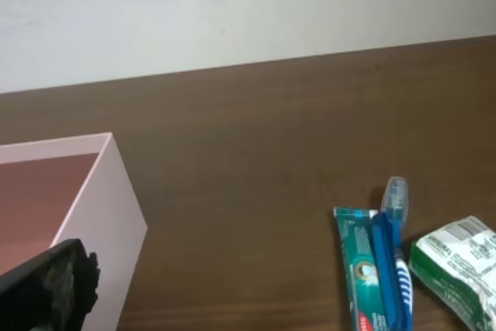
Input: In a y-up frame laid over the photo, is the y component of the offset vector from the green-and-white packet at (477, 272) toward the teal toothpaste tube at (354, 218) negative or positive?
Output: positive
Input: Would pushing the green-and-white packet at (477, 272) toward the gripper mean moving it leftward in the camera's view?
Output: yes
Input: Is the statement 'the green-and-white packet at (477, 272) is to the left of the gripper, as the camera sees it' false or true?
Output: false
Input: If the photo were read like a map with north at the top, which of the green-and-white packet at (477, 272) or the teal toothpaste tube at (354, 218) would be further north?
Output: the teal toothpaste tube
